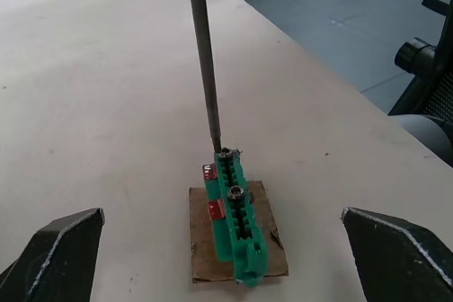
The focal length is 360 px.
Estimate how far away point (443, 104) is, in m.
0.43
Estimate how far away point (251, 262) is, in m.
0.09
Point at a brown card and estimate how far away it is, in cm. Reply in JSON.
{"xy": [208, 270], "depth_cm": 10.7}
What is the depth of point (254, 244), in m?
0.09
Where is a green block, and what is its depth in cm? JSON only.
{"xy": [239, 243], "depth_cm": 9.3}
